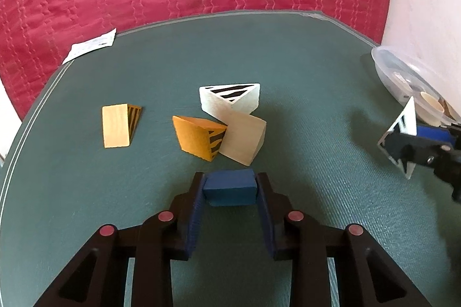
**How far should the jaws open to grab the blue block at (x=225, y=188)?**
2.9 centimeters.

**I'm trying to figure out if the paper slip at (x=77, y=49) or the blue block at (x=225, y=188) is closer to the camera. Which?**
The blue block.

